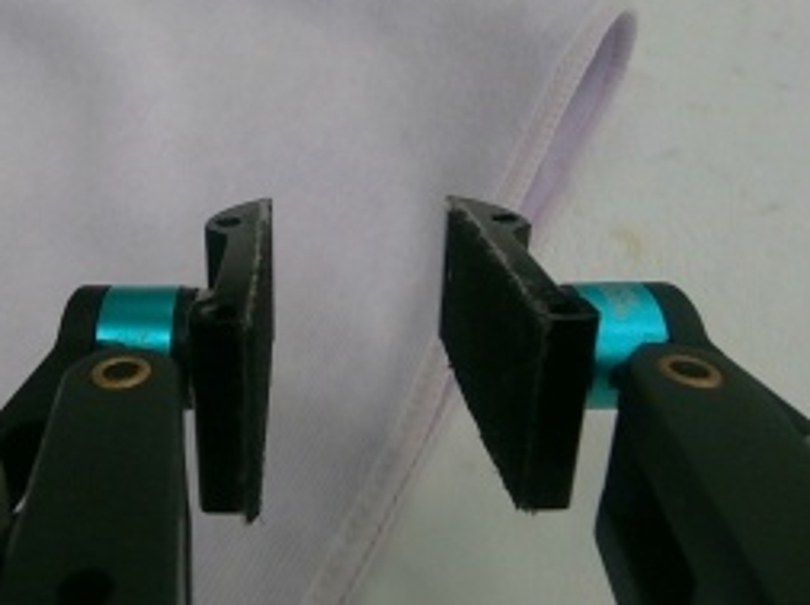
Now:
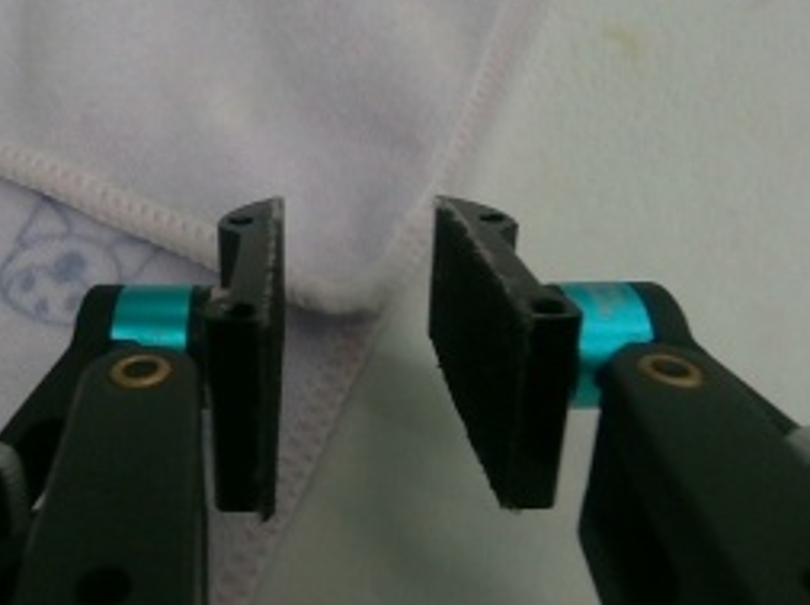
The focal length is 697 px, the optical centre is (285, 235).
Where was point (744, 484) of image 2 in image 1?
on the gripper
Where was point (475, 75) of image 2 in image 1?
hidden
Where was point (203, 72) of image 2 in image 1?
hidden
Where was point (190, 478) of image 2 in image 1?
on the gripper
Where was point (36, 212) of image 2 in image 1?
hidden
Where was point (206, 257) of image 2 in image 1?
hidden
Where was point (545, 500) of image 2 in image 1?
on the gripper
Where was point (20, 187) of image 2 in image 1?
hidden
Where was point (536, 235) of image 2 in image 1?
hidden
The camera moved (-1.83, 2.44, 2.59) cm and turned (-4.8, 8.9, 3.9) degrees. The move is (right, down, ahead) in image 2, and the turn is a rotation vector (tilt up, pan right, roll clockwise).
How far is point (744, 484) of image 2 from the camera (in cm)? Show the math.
In image 1: it moves with the camera, so can't triangulate
Depth by eye ≈ 5.5 cm
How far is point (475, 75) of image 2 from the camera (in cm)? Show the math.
In image 1: hidden, so can't triangulate
Depth by eye ≈ 14.5 cm
